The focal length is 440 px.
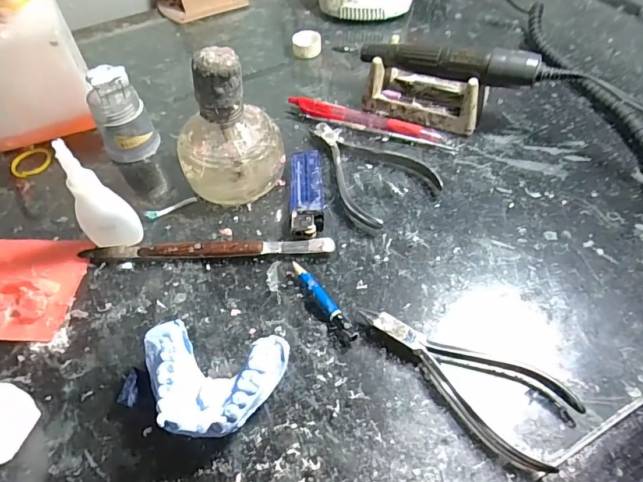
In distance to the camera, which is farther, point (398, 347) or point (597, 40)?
point (597, 40)

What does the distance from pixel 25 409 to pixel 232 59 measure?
0.766ft

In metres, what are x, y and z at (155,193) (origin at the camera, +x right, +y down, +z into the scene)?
(-0.153, -0.044, 0.404)

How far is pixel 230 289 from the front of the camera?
28.6 centimetres

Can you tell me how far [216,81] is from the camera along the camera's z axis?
0.273 meters

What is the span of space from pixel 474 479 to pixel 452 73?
0.290 m

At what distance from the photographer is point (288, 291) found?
0.284 metres

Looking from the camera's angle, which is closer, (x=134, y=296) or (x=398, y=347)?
(x=398, y=347)

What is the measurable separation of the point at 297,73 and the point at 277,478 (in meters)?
0.362

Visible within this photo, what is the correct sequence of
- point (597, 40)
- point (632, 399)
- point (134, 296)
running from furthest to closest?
point (597, 40), point (134, 296), point (632, 399)

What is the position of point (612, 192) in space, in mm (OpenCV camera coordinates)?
(216, -36, 325)

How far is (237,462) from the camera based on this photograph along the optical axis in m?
0.224

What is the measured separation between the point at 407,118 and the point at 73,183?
26.4cm

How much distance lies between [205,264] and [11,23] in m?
0.228

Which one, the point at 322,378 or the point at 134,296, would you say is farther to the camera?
the point at 134,296

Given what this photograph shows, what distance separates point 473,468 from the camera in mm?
218

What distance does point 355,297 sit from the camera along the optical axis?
11.03 inches

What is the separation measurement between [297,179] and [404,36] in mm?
250

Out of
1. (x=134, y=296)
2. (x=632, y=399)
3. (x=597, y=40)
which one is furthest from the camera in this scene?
(x=597, y=40)

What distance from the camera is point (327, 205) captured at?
1.071ft

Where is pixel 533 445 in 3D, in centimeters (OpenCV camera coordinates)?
(10.9, 10.4, 22.4)

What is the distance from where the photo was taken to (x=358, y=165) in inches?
13.88

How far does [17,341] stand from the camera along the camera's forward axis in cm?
26.8
